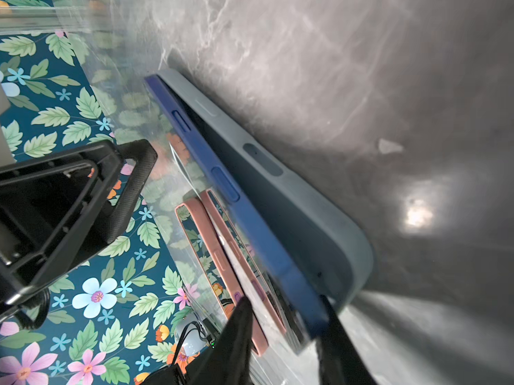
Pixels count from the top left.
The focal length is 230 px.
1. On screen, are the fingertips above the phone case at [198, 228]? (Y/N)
N
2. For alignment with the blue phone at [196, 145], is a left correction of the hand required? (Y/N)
Y
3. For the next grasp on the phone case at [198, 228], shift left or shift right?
left
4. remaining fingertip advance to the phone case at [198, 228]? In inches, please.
3.8 inches
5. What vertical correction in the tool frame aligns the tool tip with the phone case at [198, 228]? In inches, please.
down 1.6 inches
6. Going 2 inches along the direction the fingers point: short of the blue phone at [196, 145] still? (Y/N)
N
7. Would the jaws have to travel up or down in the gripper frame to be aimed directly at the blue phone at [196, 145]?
up
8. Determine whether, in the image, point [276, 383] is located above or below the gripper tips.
below
